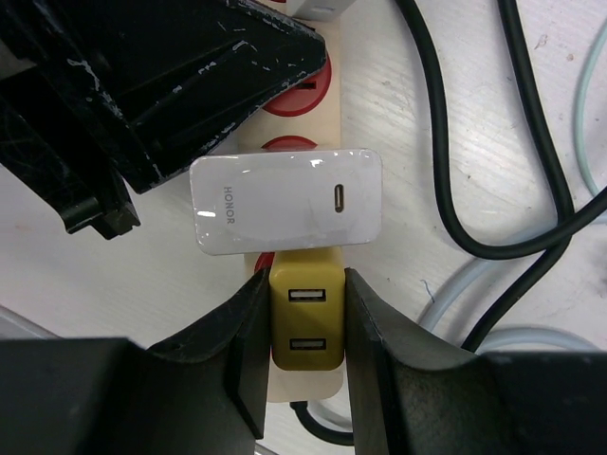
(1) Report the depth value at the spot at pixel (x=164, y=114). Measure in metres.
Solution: Its depth is about 0.113 metres.
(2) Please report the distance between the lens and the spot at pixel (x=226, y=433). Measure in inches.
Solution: Looks like 2.9 inches.
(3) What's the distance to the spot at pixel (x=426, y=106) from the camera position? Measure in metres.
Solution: Looks like 0.180 metres.
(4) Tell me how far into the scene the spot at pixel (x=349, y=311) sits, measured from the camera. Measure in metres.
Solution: 0.124 metres or so.
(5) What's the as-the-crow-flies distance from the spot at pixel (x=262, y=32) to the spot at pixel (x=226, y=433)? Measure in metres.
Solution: The distance is about 0.115 metres.
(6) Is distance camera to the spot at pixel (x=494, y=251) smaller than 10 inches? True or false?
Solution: true
